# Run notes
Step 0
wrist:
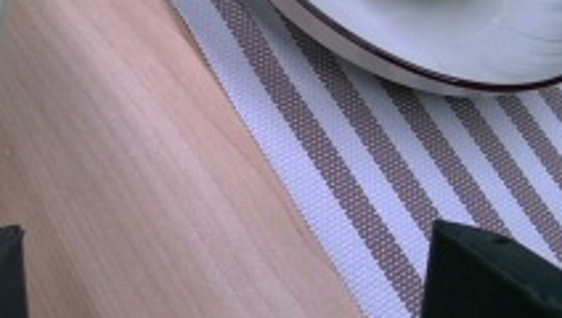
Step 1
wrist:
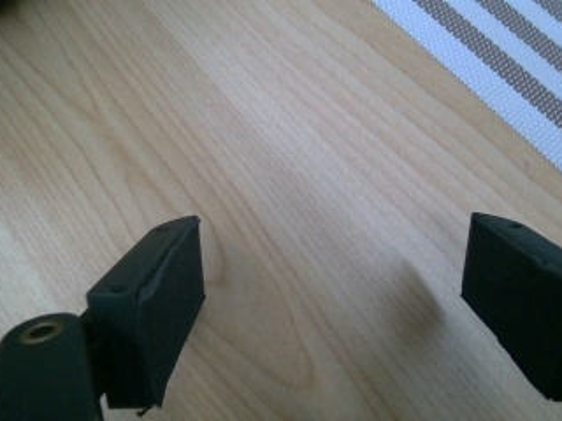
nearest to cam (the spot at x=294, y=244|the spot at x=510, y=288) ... The spot at x=510, y=288.
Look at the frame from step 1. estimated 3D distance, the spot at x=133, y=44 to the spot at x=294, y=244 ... 4 inches.
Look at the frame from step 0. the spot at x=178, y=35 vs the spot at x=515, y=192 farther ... The spot at x=515, y=192.
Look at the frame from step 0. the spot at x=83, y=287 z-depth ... 6 inches.
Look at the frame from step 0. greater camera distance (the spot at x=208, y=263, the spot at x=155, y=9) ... The spot at x=155, y=9.
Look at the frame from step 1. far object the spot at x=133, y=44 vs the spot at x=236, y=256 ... The spot at x=133, y=44.
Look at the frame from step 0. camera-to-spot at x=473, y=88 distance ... 8 inches.
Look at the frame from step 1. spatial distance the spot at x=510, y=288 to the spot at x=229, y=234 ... 3 inches.
